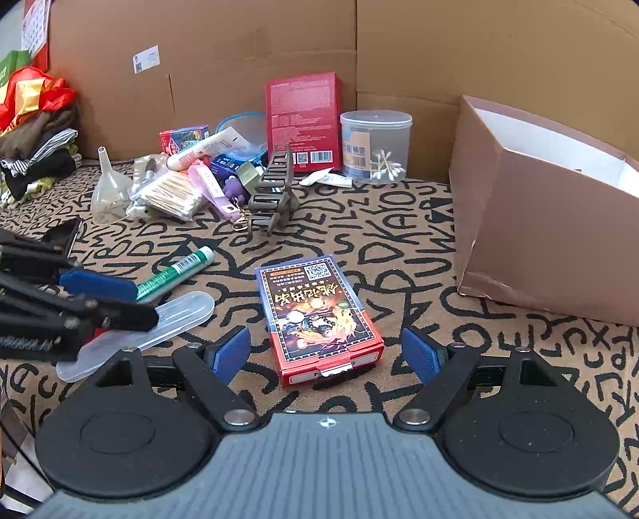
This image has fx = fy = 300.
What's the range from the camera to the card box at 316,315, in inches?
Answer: ~6.9 inches
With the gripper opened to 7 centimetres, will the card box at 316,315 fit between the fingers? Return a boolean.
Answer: True
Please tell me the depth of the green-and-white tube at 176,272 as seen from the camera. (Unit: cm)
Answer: ~21.7 centimetres
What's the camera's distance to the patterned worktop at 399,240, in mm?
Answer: ~276 millimetres
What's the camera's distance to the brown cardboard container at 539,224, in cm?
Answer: ~15.7 centimetres
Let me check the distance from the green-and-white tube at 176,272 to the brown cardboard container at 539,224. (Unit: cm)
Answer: ~26.7 centimetres
